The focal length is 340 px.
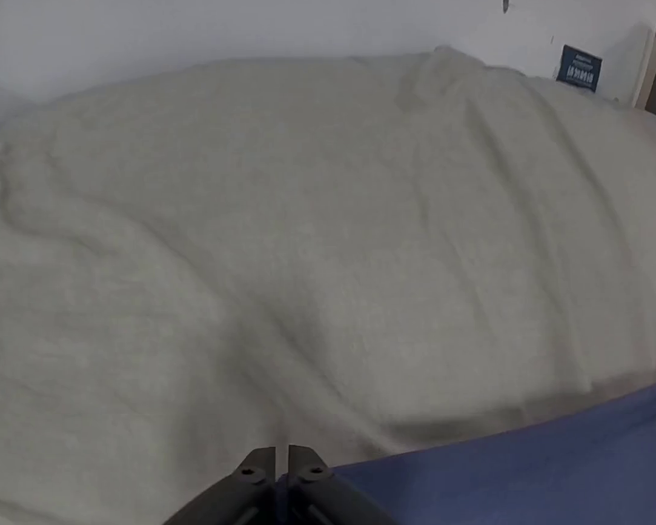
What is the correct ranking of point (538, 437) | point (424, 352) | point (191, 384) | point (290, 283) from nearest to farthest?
point (538, 437)
point (191, 384)
point (424, 352)
point (290, 283)

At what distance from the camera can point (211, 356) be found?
0.593 feet

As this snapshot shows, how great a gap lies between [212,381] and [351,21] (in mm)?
798

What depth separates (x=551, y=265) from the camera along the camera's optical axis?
247 mm

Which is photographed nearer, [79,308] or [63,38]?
[79,308]

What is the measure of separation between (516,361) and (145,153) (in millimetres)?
395

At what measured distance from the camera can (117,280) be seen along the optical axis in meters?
0.212

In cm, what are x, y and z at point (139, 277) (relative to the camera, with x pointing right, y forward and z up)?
(-13.0, 21.4, -0.8)

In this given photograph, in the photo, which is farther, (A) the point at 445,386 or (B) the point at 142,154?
(B) the point at 142,154

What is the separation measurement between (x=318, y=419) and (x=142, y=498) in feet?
0.327

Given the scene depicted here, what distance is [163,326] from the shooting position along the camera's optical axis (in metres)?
0.191

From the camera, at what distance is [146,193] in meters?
0.282

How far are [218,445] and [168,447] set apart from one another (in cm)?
2.7

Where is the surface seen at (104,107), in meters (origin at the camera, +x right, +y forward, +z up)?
(-0.369, 0.474, 0.281)

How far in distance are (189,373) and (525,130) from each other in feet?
1.650

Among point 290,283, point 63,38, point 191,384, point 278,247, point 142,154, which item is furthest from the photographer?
point 63,38

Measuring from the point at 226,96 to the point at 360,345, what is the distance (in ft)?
1.401

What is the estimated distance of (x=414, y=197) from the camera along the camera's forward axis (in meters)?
0.289

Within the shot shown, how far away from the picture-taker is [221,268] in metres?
0.224

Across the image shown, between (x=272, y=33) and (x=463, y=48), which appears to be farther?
(x=463, y=48)

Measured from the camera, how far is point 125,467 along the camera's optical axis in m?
0.134

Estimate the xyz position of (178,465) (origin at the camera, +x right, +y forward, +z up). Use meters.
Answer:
(-0.072, 0.139, -0.101)

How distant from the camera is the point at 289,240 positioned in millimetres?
246
